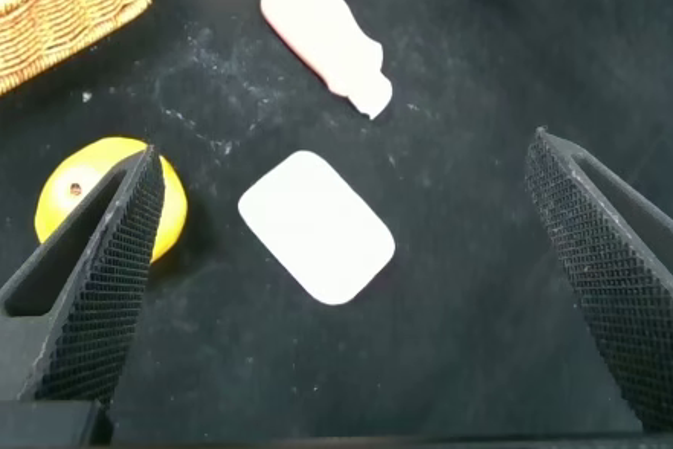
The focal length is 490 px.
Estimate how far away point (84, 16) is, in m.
0.294
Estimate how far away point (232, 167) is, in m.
0.306
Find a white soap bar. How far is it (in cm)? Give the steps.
Location: (309, 217)
Endpoints: (269, 174), (368, 282)
Size in the image = √((368 - 269)² + (282 - 174)²) = 147 px
Physical size ≈ 8.7 cm
Distance from the camera = focal length × physical size / size in the image = 490 × 8.7 / 147 = 29.0 cm
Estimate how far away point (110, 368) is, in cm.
9.0
